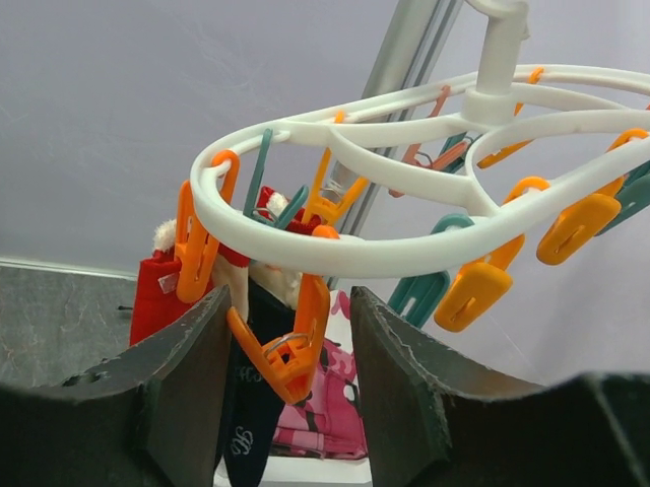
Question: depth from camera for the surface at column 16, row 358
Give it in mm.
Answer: 511 millimetres

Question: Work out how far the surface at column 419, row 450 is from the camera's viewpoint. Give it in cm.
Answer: 6.6 centimetres

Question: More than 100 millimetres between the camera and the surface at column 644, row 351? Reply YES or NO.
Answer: YES

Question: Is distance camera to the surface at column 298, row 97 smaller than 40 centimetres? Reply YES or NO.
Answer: NO

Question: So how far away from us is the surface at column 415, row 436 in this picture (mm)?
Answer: 69 millimetres

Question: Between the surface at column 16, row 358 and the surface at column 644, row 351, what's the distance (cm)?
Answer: 65.4 centimetres

